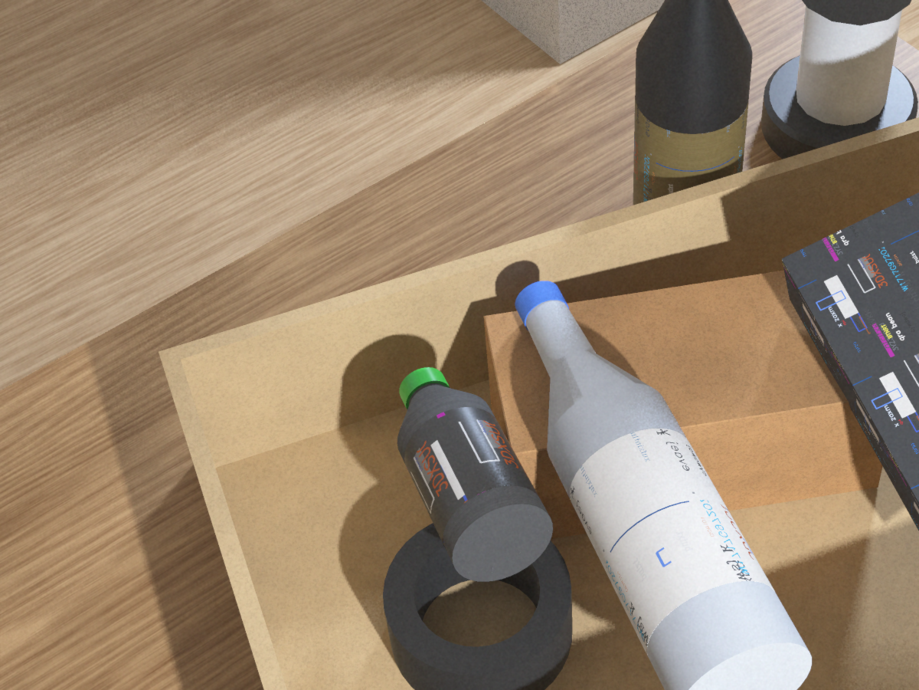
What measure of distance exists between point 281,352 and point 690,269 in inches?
11.50

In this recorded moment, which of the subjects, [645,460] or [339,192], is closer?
[645,460]

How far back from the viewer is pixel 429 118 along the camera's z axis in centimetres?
251.5

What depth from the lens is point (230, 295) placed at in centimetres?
123.5

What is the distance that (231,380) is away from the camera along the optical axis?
1.072 meters

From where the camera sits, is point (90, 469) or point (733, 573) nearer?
point (733, 573)

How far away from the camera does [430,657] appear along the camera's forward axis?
97.2cm

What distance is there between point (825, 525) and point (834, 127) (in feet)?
1.116

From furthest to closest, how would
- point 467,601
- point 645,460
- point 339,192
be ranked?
point 339,192 > point 467,601 > point 645,460

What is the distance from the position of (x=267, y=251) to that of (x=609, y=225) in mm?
298

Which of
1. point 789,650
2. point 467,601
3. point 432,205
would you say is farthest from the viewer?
point 432,205

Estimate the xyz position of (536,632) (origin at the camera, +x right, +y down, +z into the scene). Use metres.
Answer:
(0.045, 0.169, 0.978)

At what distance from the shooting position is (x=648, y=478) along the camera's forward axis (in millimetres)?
910

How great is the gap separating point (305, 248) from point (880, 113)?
44.9 cm

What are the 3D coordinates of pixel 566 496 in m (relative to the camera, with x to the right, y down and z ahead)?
(0.067, 0.095, 1.041)

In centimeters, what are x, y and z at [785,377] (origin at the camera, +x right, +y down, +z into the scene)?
(20.0, 2.0, 102.2)

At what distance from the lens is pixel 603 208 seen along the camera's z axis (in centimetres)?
126.7

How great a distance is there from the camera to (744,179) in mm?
1109

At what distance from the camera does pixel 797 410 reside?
1006 mm

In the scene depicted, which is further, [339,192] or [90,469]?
[339,192]

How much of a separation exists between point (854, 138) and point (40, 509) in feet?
1.982

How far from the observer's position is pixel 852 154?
1.121 metres

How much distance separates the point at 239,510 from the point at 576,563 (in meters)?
0.227
